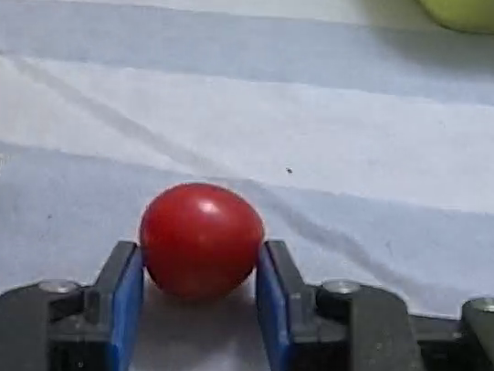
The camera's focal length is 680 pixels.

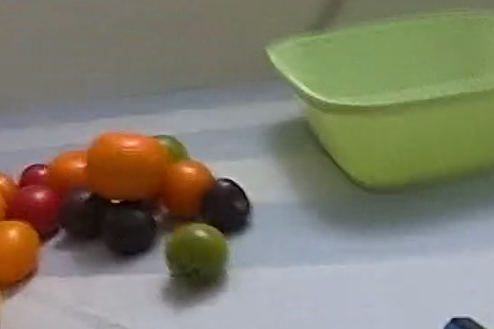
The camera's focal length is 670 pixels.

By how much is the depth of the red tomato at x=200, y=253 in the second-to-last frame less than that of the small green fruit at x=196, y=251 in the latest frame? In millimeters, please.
129
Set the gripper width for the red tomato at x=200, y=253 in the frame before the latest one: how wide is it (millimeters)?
26
